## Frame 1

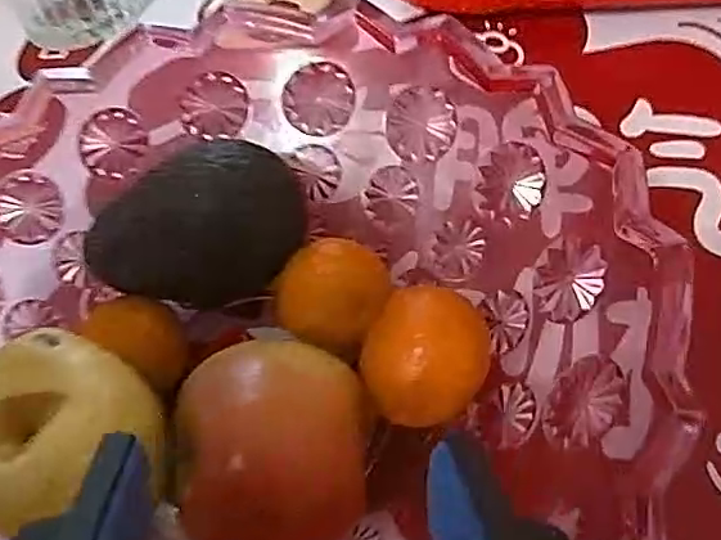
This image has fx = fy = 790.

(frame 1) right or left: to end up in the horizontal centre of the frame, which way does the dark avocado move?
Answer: right
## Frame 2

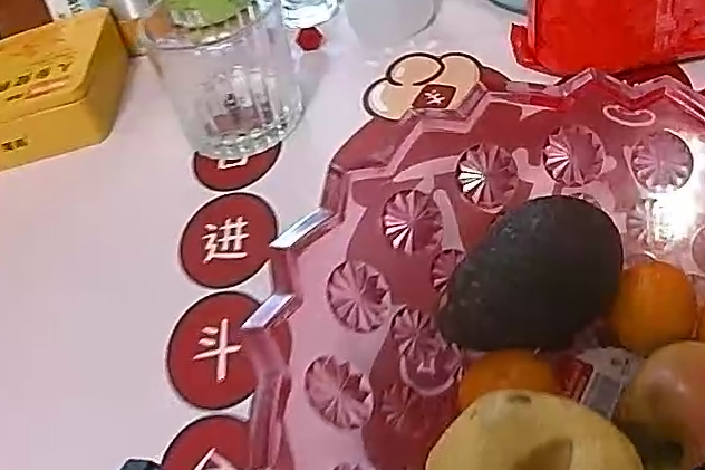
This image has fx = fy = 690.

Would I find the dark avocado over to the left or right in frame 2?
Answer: right
